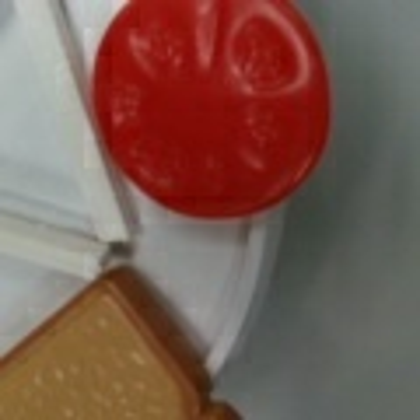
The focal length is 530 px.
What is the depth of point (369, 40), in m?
0.233
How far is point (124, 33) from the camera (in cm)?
14.4
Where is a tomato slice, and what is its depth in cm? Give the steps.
Location: (211, 110)
Opposite edges: (96, 108), (327, 108)
Size in pixels = 327 - 96 = 231 px
True size ≈ 6.7 cm
Depth = focal length × true size / size in pixels = 530 × 6.7 / 231 = 15.4 cm
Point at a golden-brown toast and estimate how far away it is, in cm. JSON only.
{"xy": [113, 355], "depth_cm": 17.1}
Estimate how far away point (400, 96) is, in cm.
23.6
